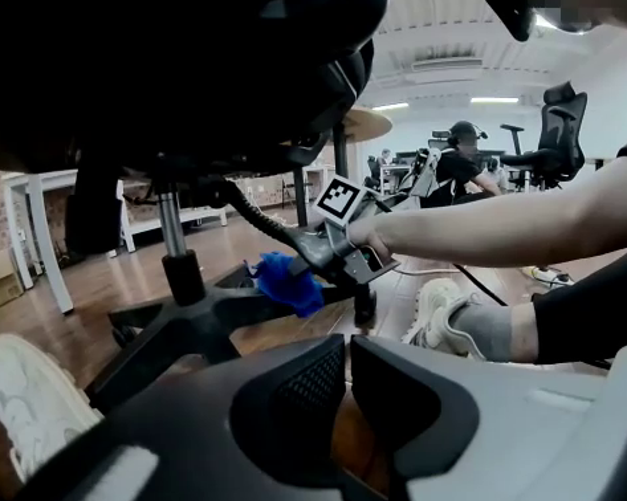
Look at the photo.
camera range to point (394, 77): 128 in.
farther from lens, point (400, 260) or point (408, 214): Point (400, 260).
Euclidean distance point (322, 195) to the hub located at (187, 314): 10 in.
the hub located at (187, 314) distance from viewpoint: 10 in.
